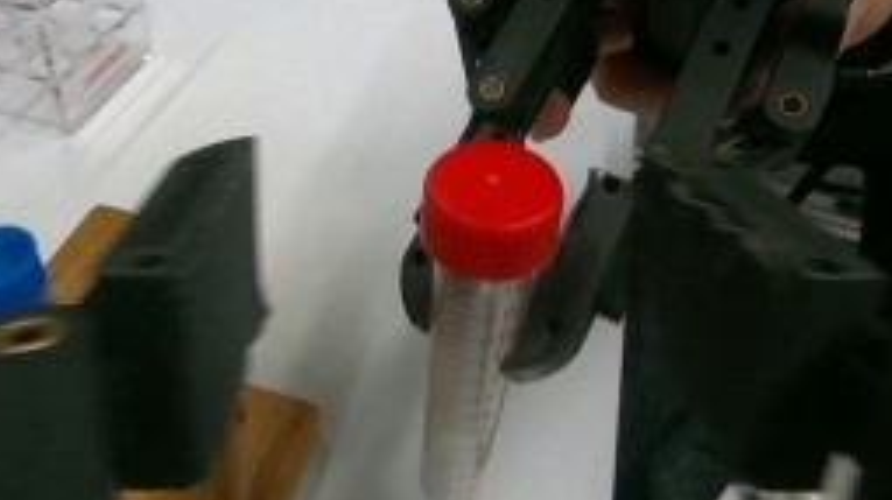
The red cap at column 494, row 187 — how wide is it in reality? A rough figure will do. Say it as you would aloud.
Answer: twenty millimetres
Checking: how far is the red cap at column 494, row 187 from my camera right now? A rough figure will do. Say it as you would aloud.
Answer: one hundred twelve millimetres
